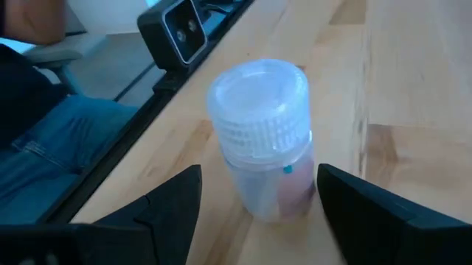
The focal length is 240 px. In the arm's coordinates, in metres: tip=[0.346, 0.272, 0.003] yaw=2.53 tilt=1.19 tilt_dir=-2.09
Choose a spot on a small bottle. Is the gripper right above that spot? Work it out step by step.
Small bottle: at (259, 140)
Spot straight below the gripper: (263, 174)
Gap right in the image ≈ 0.004 m
Gap up in the image ≈ -0.018 m (measured in the arm's xy plane; from this camera angle, the point appears above the landing spot)
Image right, in the arm's axes = (cos(yaw), sin(yaw)) = (cos(2.53), sin(2.53)) = (-0.819, 0.574)
Image up, in the arm's axes = (-sin(yaw), cos(yaw)) = (-0.574, -0.819)
Move = gap right × image right + gap up × image up = 0.004 × (-0.819, 0.574) + (-0.018) × (-0.574, -0.819) = (0.007, 0.017) m
Target = tip + move = (0.346, 0.272) + (0.007, 0.017) = (0.353, 0.289) m
Length of the move = √(0.007² + 0.017²) = 0.018 m
Lined up (within 0.02 m)? 0.018 < 0.02, so yes
